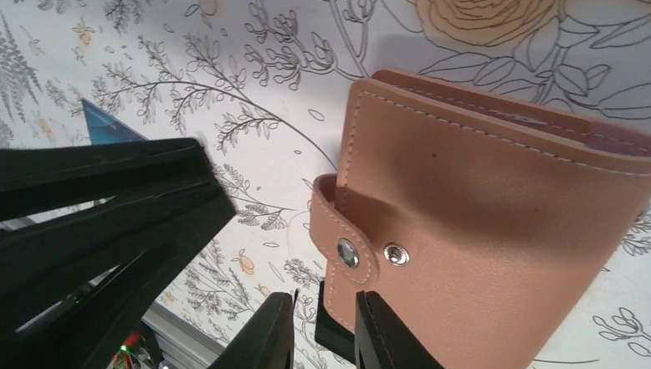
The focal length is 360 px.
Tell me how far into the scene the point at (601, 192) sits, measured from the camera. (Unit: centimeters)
7.7 centimeters or so.

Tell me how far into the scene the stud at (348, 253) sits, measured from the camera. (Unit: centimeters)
11.3 centimeters or so.

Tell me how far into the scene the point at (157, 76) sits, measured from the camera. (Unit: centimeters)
16.7 centimeters or so.

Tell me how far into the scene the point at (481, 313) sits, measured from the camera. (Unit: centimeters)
10.8 centimeters or so.

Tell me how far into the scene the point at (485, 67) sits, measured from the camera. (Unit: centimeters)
9.5 centimeters or so.

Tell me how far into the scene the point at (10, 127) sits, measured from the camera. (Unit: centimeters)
29.9 centimeters or so.

